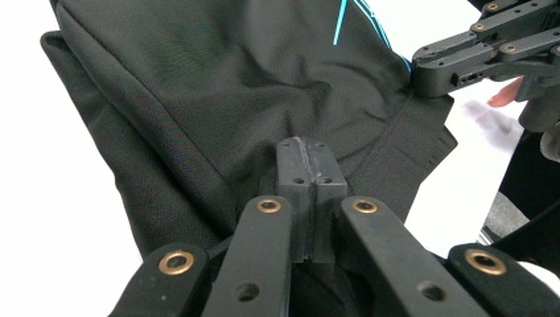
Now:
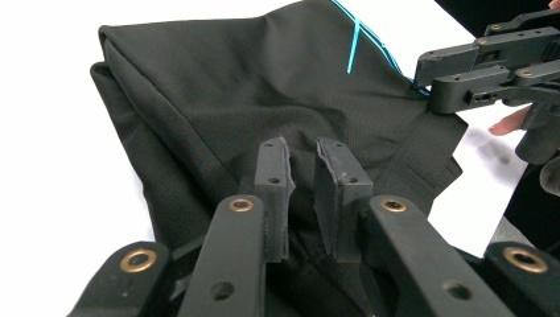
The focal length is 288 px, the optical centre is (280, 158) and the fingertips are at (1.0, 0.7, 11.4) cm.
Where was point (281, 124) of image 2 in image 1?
[267, 107]
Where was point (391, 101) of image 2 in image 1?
[379, 77]
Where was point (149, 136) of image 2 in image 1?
[117, 119]
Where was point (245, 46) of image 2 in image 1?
[224, 13]
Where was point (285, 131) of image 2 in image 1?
[271, 114]
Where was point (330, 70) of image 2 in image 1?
[316, 41]
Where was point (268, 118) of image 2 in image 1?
[253, 100]
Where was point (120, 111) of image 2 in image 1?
[82, 90]
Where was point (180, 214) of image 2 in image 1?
[159, 207]
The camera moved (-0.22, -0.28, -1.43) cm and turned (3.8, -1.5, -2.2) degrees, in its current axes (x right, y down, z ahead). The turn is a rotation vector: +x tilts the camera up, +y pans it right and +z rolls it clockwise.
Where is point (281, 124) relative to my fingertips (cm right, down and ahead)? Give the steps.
Match in image 1: (267, 107)
Lens distortion: small
Corrected for the turn = (267, 107) rotated by (-3.8, 1.5, 2.2) degrees = (276, 126)
Parallax in x = 276 − 281 = -5 px, too small to triangulate
Estimated depth ≈ 14.5 cm
Right of the camera = (x − centre x) × depth ÷ focal length = (281 − 280) × 14.5 ÷ 288 = 0.1 cm
Down from the camera = (y − centre y) × depth ÷ focal length = (124 − 158) × 14.5 ÷ 288 = -1.7 cm
From the fingertips = (right, down, depth) − fingertips = (0.1, -1.7, 14.5) − (1.0, 0.7, 11.4) = (-0.9, -2.4, 3.1) cm
Between the fingers? no
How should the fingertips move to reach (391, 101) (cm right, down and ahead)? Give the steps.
Match in image 1: (379, 77)
Lens distortion: too large to triangulate
Estimated depth ≈ 19.1 cm
Right of the camera = (x − centre x) × depth ÷ focal length = (391 − 280) × 19.1 ÷ 288 = 7.4 cm
Down from the camera = (y − centre y) × depth ÷ focal length = (101 − 158) × 19.1 ÷ 288 = -3.8 cm
From the fingertips = (right, down, depth) − fingertips = (7.4, -3.8, 19.1) − (1.0, 0.7, 11.4) = (6.4, -4.5, 7.7) cm
Between the fingers? no
